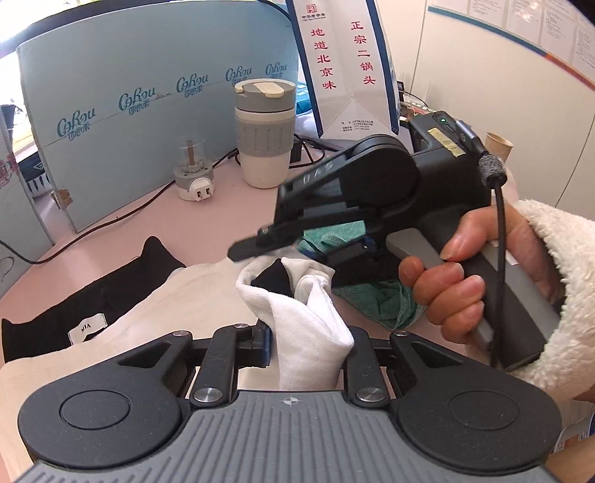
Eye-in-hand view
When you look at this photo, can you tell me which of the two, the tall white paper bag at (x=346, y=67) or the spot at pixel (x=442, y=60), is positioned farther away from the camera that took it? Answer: The spot at pixel (x=442, y=60).
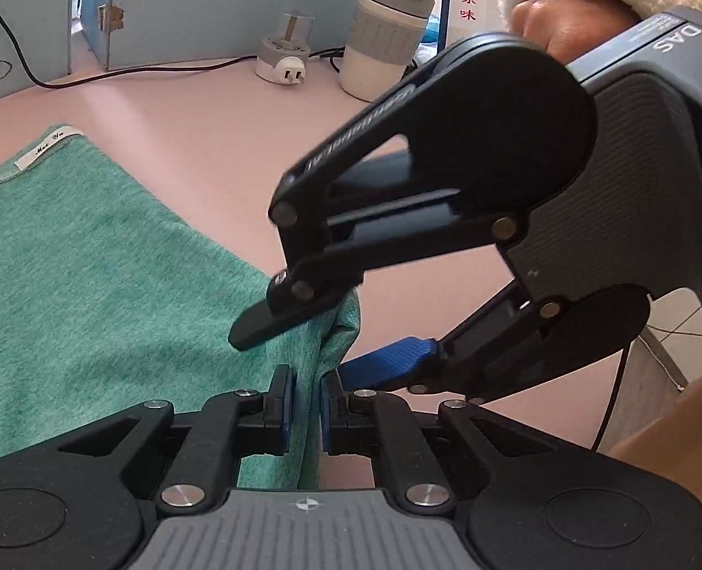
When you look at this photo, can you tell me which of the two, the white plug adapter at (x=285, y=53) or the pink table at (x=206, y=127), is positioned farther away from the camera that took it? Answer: The white plug adapter.
